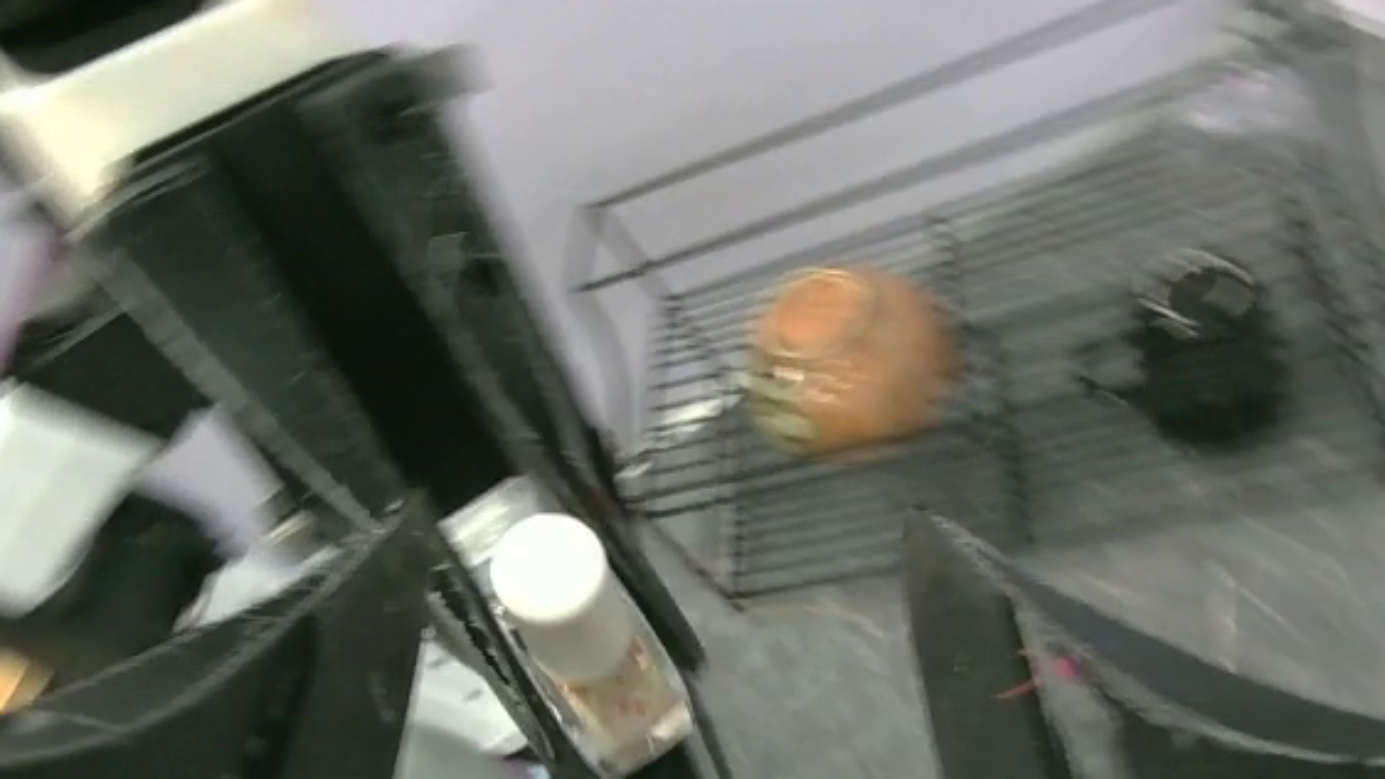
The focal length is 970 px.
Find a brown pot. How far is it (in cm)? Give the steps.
Location: (851, 343)
Edges: (750, 373), (955, 339)
Apparent size = √((955 − 750)² + (373 − 339)²) = 208 px
Physical size ≈ 12.2 cm
Depth = focal length × physical size ÷ apparent size = 970 × 12.2 ÷ 208 = 56.9 cm
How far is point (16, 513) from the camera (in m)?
0.377
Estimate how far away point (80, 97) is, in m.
0.168
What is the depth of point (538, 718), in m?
0.168
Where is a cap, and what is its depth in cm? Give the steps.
Location: (550, 578)
Edges: (514, 623), (611, 574)
Apparent size = √((611 − 514)² + (623 − 574)²) = 109 px
Physical size ≈ 1.5 cm
Depth = focal length × physical size ÷ apparent size = 970 × 1.5 ÷ 109 = 13.3 cm
